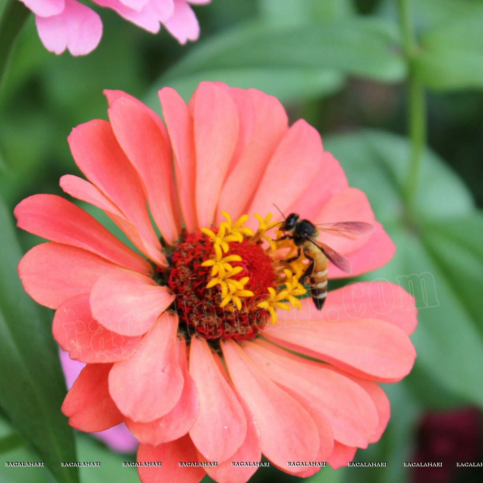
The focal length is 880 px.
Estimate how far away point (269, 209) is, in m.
0.144
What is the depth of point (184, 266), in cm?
13.7
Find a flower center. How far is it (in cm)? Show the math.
Position in the image: (232, 280)
Edge pixels: (176, 294), (302, 262)
Size in the image = √((302 − 176)² + (294 − 262)²) = 130 px
Actual size ≈ 2.1 cm
Distance = focal length × actual size / size in the image = 880 × 2.1 / 130 = 14.2 cm
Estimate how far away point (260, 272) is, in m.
0.143
